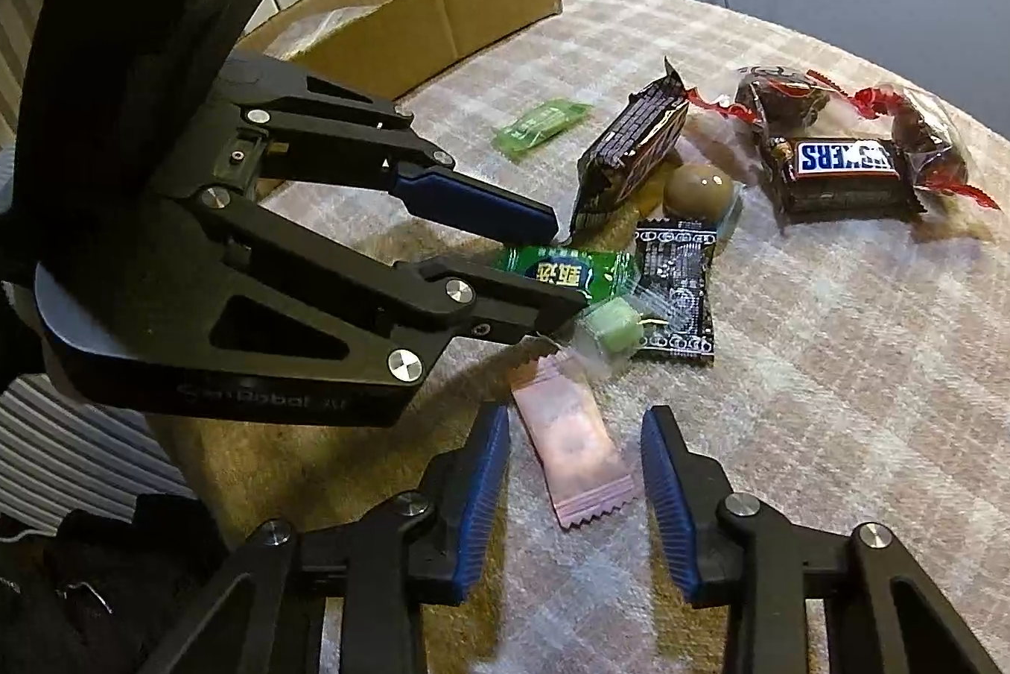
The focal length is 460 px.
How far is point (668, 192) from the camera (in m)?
0.166
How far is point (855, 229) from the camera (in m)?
0.159
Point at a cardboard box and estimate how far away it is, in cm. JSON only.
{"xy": [432, 3], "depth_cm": 22.0}
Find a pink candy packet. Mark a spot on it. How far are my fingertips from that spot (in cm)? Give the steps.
Where the fingertips would meet: pixel (573, 429), depth ≈ 12.9 cm
Pink candy packet: pixel (589, 481), depth ≈ 11.9 cm
Ahead = object depth - fingertip depth = 11.9 - 12.9 = -1.0 cm
Right of the fingertips ≈ 0.4 cm
Down from the fingertips ≈ 1.2 cm
Straight-line distance = sqrt(ahead^2 + right^2 + down^2) = sqrt((-1.0)^2 + 0.4^2 + 1.2^2) = 1.6 cm
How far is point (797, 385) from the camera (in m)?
0.130
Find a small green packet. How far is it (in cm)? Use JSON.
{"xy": [552, 117], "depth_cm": 20.9}
